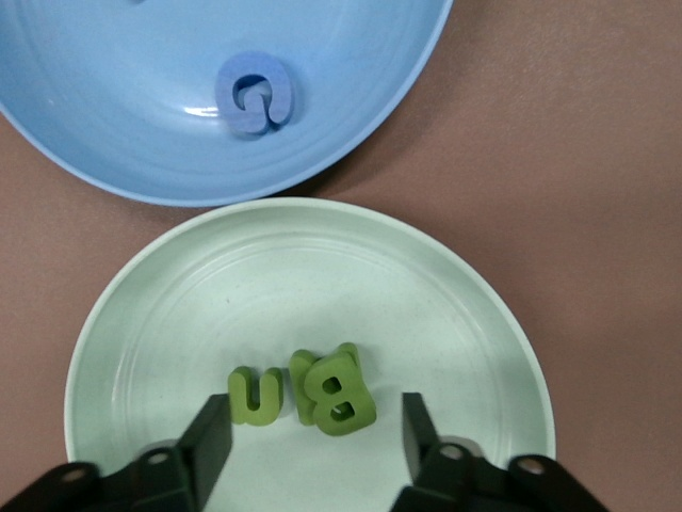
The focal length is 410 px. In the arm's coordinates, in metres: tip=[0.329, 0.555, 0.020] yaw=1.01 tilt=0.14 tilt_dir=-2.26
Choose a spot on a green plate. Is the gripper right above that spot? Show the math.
Green plate: pixel (160, 309)
Spot straight below the gripper: (318, 403)
Error right in the image ≈ -0.072 m
Error up in the image ≈ 0.035 m
Image right, in the arm's axes = (cos(yaw), sin(yaw)) = (cos(1.01), sin(1.01)) = (0.532, 0.847)
Image up, in the arm's axes = (-sin(yaw), cos(yaw)) = (-0.847, 0.532)
Move = error right * image right + error up * image up = -0.072 * (0.532, 0.847) + 0.035 * (-0.847, 0.532) = (-0.068, -0.042) m
Target = tip + move = (0.329, 0.555) + (-0.068, -0.042) = (0.261, 0.513) m
Distance to move = sqrt((-0.068)^2 + (-0.042)^2) = 0.080 m
Lined up (within 0.02 m)? 0.080 >= 0.02, so no
